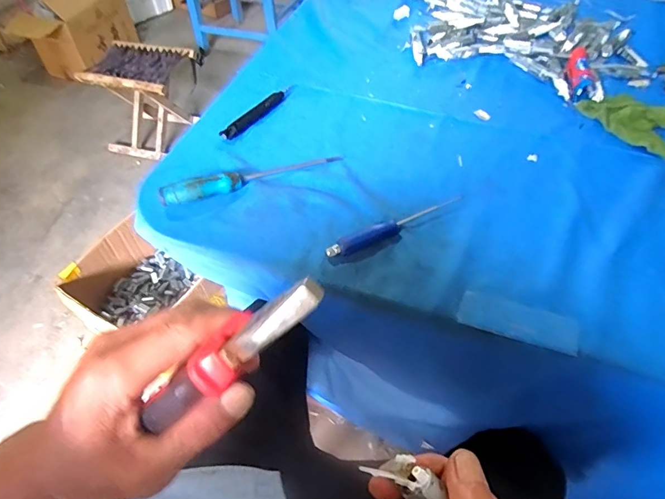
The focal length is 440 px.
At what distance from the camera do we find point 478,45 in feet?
2.566

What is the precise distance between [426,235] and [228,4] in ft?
6.964

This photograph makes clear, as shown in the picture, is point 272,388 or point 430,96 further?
point 430,96

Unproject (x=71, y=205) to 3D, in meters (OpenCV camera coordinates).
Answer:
(-0.884, -0.148, 1.449)

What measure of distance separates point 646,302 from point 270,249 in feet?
1.319

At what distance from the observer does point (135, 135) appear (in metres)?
1.565

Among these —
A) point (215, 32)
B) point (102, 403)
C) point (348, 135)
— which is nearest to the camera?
point (102, 403)

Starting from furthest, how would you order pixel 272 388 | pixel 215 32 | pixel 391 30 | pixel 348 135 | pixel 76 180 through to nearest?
1. pixel 215 32
2. pixel 76 180
3. pixel 391 30
4. pixel 348 135
5. pixel 272 388

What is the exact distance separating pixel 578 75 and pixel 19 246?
5.017 feet

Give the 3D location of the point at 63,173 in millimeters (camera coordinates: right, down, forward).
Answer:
(-987, -278, 1562)

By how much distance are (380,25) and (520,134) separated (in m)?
0.380

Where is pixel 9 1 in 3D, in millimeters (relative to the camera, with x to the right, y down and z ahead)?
(-1400, -1073, 1838)

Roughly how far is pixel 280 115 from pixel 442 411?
0.498 m

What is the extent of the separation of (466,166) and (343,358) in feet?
1.106

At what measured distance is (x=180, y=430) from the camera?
8.49 inches

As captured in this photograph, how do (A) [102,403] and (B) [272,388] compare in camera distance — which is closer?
(A) [102,403]

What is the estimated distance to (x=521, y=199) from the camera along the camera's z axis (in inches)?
21.99

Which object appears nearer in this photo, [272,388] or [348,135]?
[272,388]

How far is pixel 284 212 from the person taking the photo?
553 mm

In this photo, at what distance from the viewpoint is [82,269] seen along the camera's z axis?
43.81 inches

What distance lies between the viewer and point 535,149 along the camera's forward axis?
62.6cm

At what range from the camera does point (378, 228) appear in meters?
0.524

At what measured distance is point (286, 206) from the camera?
0.558 metres
